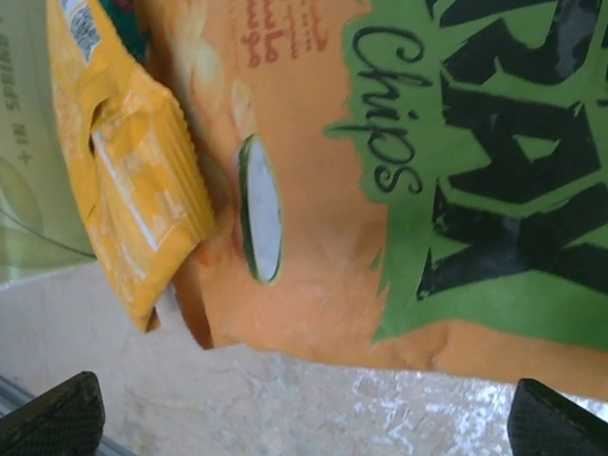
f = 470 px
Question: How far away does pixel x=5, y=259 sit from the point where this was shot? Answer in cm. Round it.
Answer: 24 cm

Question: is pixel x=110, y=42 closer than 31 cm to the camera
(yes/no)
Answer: Yes

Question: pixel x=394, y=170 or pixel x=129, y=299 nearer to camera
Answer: Pixel x=394, y=170

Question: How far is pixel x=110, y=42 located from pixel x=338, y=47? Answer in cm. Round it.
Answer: 8 cm

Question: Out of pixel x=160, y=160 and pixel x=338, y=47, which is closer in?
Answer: Pixel x=338, y=47

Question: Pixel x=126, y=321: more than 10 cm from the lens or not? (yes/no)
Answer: Yes

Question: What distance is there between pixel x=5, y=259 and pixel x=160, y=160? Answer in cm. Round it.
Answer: 15 cm

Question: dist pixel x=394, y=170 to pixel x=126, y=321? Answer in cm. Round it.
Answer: 24 cm

